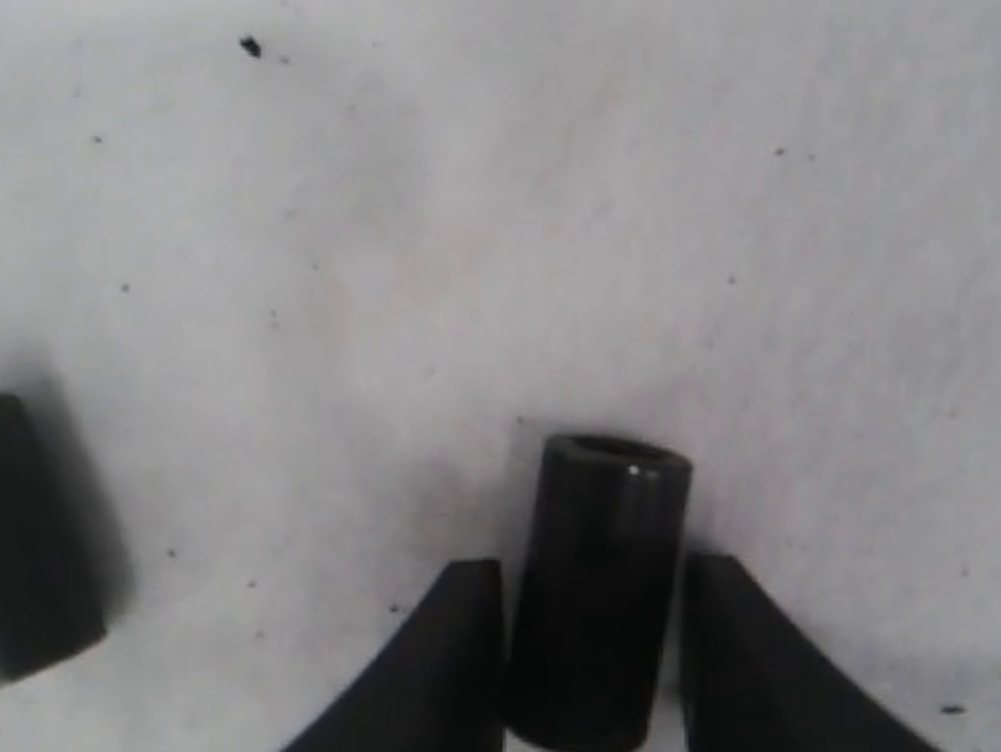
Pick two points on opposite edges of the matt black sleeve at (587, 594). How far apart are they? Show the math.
Real size ≈ 1.7 cm
Edge pixels: (521, 583), (669, 609)
Size in pixels = √((669 - 521)² + (609 - 583)²) = 150 px
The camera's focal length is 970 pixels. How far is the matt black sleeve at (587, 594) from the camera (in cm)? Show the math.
Distance = focal length · real size / size in pixels = 970 · 1.7 / 150 = 11.0 cm
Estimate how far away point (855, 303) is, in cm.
12.4
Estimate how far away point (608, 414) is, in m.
0.126
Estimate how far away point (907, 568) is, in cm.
12.5
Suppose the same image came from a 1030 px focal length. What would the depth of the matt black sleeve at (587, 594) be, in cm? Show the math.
Distance = focal length · real size / size in pixels = 1030 · 1.7 / 150 = 11.7 cm
